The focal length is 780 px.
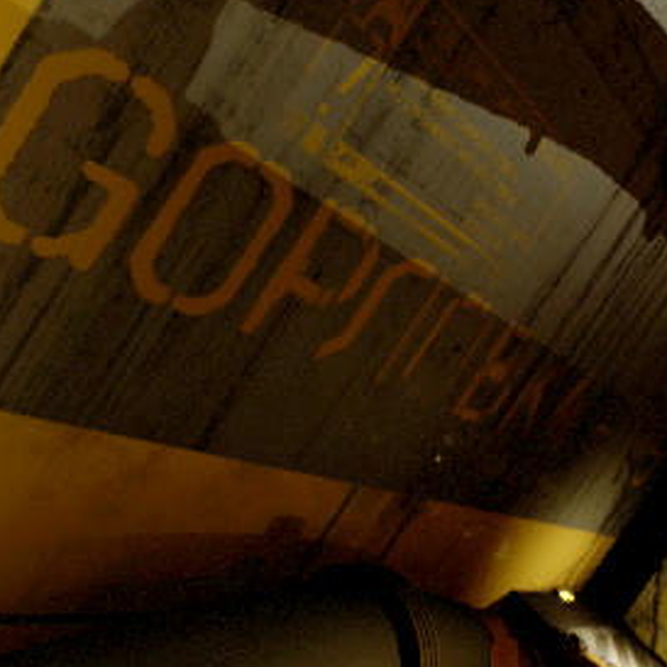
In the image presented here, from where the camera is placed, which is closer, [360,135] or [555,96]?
[360,135]

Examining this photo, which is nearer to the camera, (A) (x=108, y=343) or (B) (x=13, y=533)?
(A) (x=108, y=343)

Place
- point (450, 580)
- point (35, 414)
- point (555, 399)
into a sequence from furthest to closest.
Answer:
point (450, 580), point (555, 399), point (35, 414)

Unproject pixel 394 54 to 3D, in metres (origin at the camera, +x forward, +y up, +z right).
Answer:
(3.53, 1.27, 0.29)

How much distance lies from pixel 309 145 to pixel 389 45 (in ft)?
1.91

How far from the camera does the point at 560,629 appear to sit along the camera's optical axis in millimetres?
7267

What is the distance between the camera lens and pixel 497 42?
386 cm

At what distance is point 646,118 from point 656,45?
1.63 feet

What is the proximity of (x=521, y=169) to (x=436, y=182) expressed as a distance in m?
0.68

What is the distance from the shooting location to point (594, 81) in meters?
4.45

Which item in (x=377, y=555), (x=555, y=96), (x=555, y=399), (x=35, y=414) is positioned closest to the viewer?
(x=35, y=414)

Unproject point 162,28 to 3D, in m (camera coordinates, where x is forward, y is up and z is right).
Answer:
(2.89, 1.11, -0.60)

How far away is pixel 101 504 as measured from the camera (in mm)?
3885

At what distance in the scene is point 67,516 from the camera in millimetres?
3800

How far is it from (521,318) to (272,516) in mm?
2096

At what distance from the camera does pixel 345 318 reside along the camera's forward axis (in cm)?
422

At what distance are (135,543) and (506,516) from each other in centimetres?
358

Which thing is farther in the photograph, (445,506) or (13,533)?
(445,506)

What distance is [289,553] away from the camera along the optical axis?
5.00 m

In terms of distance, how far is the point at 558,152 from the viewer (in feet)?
15.0

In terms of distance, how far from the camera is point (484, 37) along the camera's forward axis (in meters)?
3.79

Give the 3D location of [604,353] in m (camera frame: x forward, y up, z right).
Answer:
(6.25, -0.16, 2.26)

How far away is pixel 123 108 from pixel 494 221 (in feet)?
7.72
